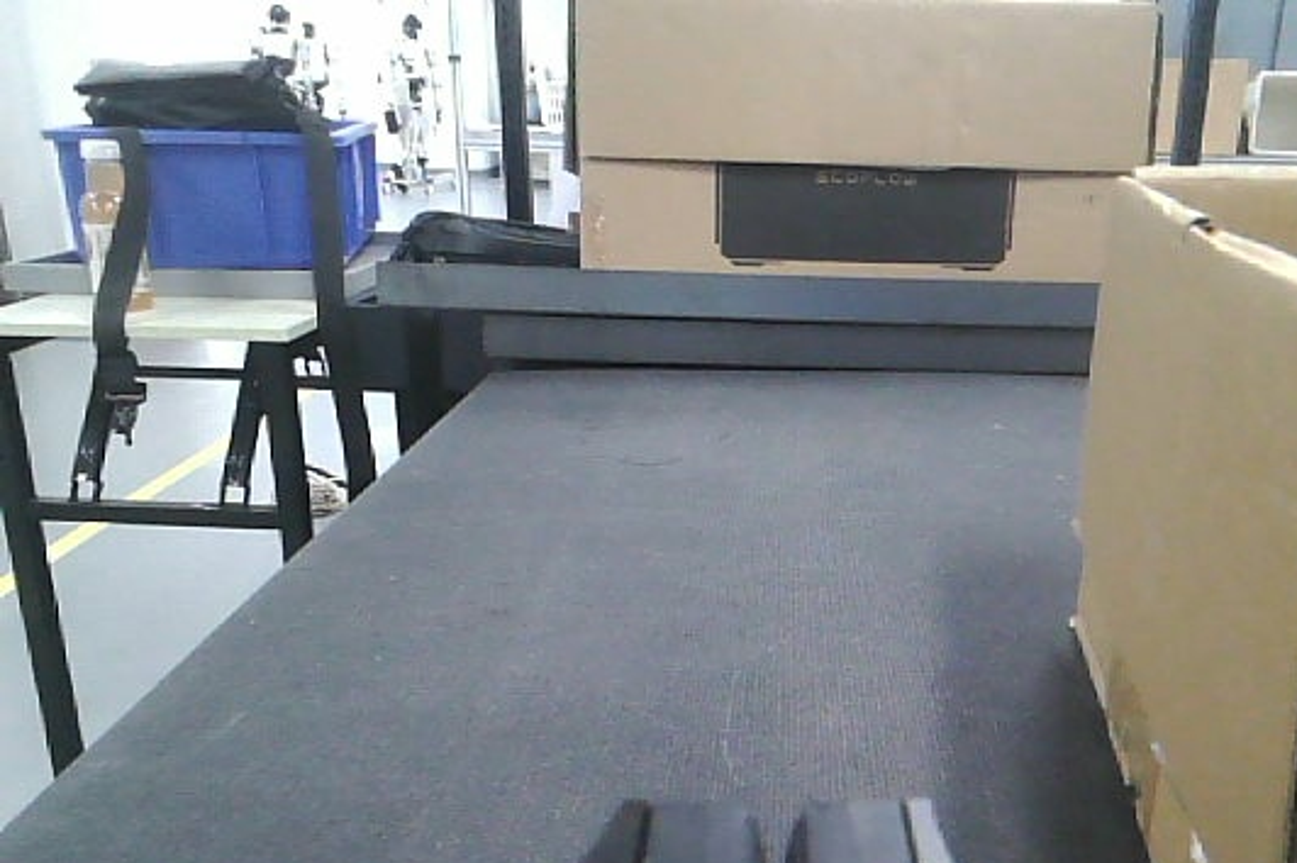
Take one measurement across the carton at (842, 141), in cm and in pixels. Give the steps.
Actual size ~ 44.1 cm
Edges: (581, 141), (1149, 141)
Size in pixels = 1149 - 581 = 568 px
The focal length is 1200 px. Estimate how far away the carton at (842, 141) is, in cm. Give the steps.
Distance = focal length * actual size / size in pixels = 1200 * 44.1 / 568 = 93.2 cm
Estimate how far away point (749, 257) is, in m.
0.947
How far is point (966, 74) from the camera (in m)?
0.922
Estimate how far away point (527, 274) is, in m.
0.936
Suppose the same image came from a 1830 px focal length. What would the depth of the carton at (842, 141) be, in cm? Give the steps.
Distance = focal length * actual size / size in pixels = 1830 * 44.1 / 568 = 142.1 cm
